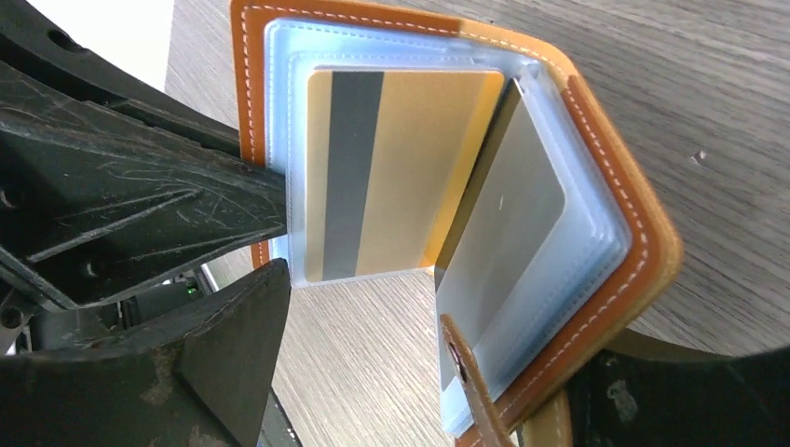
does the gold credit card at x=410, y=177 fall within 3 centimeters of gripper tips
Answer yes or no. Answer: no
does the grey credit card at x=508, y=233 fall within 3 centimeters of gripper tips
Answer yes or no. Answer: no
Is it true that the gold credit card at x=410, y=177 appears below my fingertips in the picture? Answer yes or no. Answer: no
